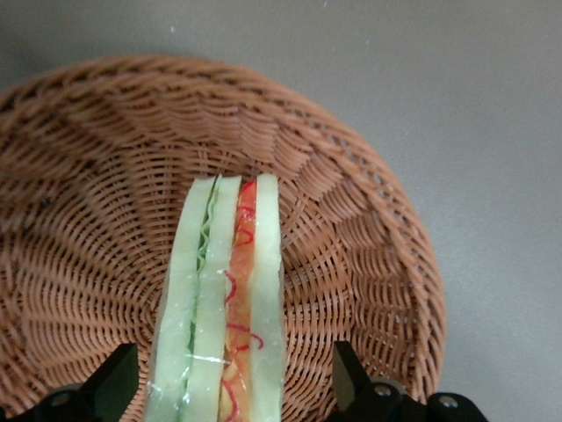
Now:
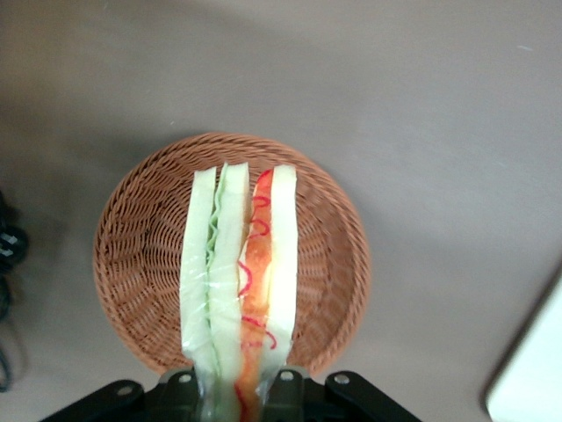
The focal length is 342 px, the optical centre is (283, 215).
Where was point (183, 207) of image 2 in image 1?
[132, 185]
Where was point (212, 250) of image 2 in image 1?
moved
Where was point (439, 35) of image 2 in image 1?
out of view
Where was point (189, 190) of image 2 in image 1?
[156, 161]
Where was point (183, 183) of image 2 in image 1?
[151, 144]
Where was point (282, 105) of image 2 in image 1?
[374, 86]
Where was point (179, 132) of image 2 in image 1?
[180, 53]
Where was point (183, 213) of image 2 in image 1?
[129, 197]
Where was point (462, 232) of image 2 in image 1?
[548, 391]
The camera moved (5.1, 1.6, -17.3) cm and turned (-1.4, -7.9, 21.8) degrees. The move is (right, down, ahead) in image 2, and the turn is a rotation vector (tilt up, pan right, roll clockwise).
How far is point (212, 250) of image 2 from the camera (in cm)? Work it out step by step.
Same point in image 1: it moved, so can't triangulate
Estimated depth ≈ 12.7 cm
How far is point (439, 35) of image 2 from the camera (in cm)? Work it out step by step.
Same point in image 1: out of view, so can't triangulate
Estimated depth ≈ 35.5 cm
